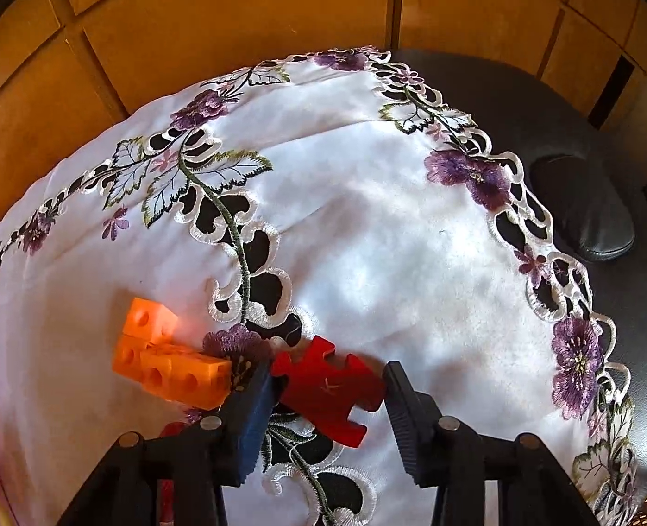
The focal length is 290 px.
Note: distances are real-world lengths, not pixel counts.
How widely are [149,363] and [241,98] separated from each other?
0.220m

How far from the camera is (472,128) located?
0.190 meters

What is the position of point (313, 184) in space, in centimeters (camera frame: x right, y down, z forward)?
(-0.6, -4.7, 16.5)

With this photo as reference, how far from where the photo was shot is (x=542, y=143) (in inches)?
7.55

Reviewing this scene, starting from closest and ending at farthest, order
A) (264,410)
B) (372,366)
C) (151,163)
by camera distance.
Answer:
(264,410) < (372,366) < (151,163)

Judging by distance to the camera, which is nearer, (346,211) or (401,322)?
(401,322)

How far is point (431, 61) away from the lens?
0.252 m

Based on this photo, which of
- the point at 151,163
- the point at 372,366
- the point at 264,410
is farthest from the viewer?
the point at 151,163

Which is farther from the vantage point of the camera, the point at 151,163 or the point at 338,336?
the point at 151,163

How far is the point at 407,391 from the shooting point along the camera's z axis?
0.294 feet

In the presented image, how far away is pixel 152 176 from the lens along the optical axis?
18.2 cm

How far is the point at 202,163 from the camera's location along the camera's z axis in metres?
0.181

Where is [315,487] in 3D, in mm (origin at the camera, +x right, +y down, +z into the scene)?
(-4, 94, 93)

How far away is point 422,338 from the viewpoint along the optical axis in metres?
0.121

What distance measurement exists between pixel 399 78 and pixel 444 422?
275 millimetres

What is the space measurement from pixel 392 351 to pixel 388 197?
87 millimetres

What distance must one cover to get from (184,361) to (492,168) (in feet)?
0.698

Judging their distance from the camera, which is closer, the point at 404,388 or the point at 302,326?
the point at 404,388

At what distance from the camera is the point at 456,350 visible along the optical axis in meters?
0.117

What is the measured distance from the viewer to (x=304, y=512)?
0.284 ft

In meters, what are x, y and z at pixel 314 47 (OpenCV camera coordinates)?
(-0.014, -0.288, 0.300)

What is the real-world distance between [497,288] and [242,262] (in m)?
0.135

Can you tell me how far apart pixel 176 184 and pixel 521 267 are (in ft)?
0.738
